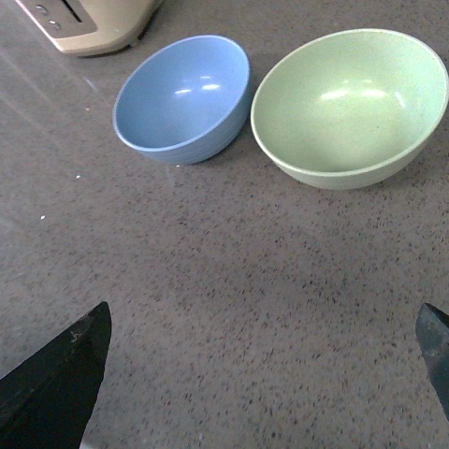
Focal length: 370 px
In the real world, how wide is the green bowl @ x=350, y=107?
~13.3 cm
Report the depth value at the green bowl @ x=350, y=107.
~31.5 cm
